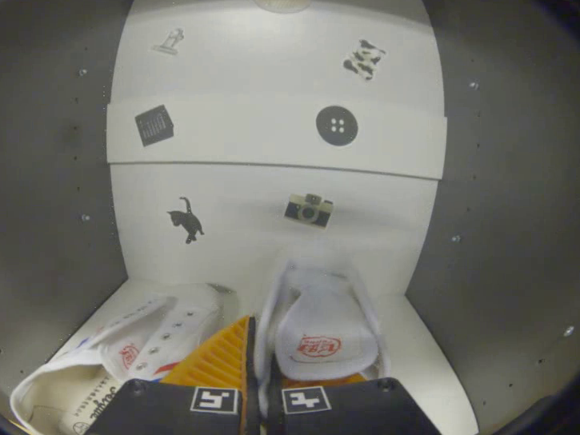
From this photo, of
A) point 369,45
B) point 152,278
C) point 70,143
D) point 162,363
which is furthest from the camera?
point 152,278

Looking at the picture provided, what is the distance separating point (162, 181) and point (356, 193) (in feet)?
0.630

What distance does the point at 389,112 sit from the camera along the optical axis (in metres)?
0.223

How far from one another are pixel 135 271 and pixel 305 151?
0.250m

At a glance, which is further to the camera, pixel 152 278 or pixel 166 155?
pixel 152 278

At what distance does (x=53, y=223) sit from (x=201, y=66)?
0.212 metres

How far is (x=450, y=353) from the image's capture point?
17.0cm

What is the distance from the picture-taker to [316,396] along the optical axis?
0.064 meters

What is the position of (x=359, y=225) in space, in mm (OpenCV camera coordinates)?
(71, 9, 259)

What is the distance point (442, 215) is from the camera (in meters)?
0.237

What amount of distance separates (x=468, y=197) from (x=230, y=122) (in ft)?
0.754

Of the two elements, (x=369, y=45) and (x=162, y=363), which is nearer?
(x=162, y=363)

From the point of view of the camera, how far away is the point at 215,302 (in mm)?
215

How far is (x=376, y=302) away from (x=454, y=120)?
0.242 m

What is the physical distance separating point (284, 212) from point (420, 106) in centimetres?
18.9

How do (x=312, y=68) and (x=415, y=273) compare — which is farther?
(x=415, y=273)

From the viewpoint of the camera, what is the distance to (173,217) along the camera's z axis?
0.250 meters

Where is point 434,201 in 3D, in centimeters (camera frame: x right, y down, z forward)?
(15.5, -2.0, 25.2)

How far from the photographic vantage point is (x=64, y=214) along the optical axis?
0.534ft

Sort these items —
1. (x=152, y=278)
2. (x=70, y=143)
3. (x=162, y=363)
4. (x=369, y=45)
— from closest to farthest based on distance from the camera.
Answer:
(x=162, y=363) < (x=70, y=143) < (x=369, y=45) < (x=152, y=278)

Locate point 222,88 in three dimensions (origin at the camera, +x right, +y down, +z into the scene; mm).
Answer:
(-59, -139, 211)

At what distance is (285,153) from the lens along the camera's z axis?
0.234 meters

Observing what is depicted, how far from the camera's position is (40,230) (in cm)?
13.3
